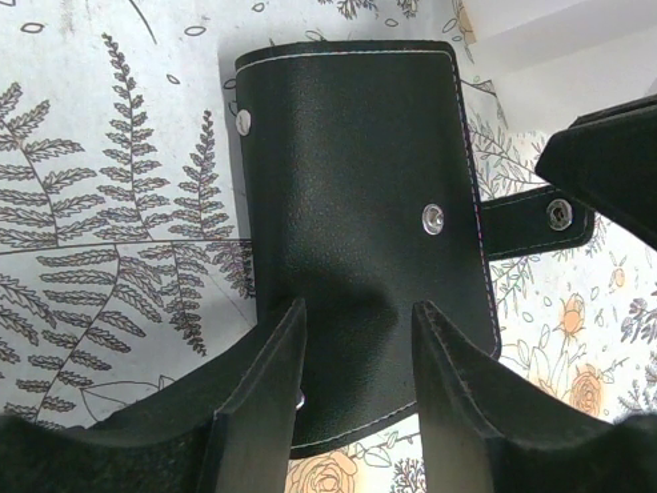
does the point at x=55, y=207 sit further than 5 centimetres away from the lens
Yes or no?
Yes
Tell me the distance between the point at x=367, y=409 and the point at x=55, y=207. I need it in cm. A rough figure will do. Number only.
9
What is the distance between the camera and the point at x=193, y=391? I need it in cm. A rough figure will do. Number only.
9
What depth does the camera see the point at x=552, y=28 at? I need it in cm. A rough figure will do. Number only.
18
